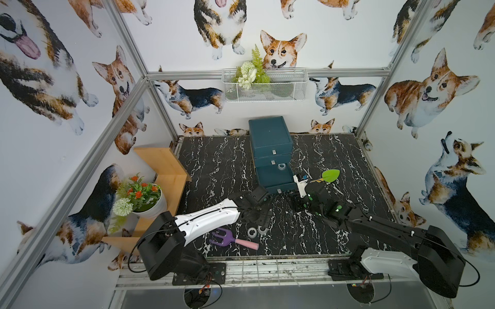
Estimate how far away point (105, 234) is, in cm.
68.4
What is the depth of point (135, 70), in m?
0.886
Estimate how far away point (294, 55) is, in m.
0.905
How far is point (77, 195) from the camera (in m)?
0.541
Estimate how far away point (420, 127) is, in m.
0.814
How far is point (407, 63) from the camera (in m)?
0.867
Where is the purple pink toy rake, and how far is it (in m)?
(229, 238), 0.841 m
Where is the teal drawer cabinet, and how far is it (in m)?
(271, 143), 0.893 m
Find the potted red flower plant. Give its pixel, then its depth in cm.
(148, 200), 76.1 cm
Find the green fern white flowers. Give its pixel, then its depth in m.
(249, 73), 0.807 m
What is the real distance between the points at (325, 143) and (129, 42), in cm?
111.2
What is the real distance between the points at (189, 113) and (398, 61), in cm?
110.4
